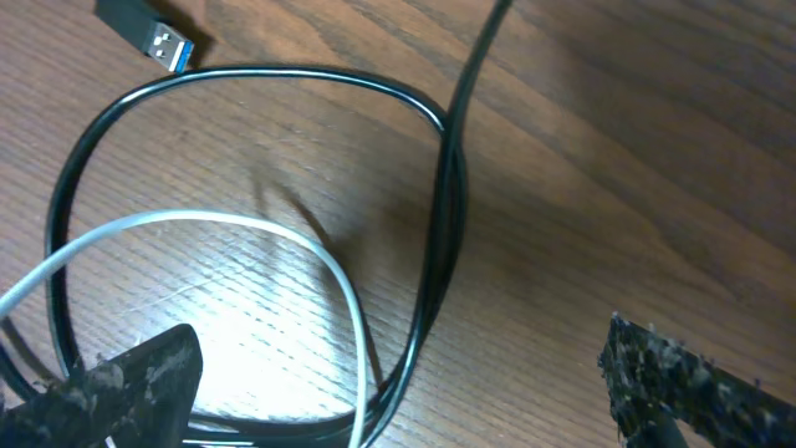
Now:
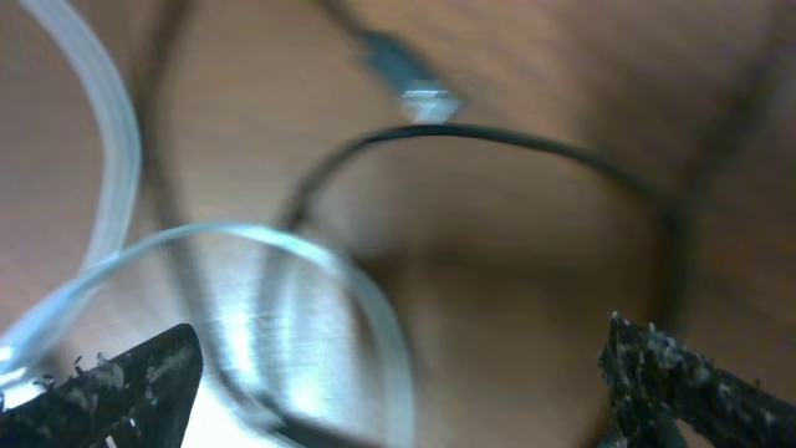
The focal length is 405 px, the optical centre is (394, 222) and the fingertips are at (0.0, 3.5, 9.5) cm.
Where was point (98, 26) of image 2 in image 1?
out of view
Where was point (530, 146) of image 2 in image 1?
[289, 75]
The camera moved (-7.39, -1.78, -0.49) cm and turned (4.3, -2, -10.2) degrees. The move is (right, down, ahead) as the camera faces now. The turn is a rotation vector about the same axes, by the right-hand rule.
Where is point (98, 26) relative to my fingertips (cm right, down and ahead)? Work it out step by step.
In image 1: out of view, so can't triangulate
Estimated depth ≈ 17.1 cm
Right of the camera ≈ -12.6 cm
Down from the camera ≈ -8.4 cm
From the fingertips = (right, down, depth) - fingertips = (-12.6, -8.4, 17.1) - (0.0, 3.5, 9.5) = (-12.6, -11.9, 7.6) cm
If I closed now, would that point be between the fingertips? no
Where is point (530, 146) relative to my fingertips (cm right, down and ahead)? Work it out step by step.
In image 1: (289, 75)
Lens distortion: small
Without the rotation = (289, 75) rotated by (-4.3, 2, 10.2) degrees = (330, 95)
Shift in x = 330 - 530 = -200 px
Pixels from centre = 330 - 394 = -64 px
Depth = (focal length · move right - pixels from centre · move ahead) / shift = (405 · (-7.39) - (-64) · (-0.49)) / (-200) = (-2992.95 - 31.36) / (-200) = -3024.31 / (-200) = 15.1 cm
Right of the camera = (x - centre x) · depth / focal length = (530 - 394) · 15.1 / 405 = 5.1 cm
Down from the camera = (y - centre y) · depth / focal length = (146 - 222) · 15.1 / 405 = -2.8 cm
From the fingertips = (right, down, depth) - fingertips = (5.1, -2.8, 15.1) - (0.0, 3.5, 9.5) = (5.1, -6.3, 5.6) cm
If I closed now, would that point be between the fingertips? no
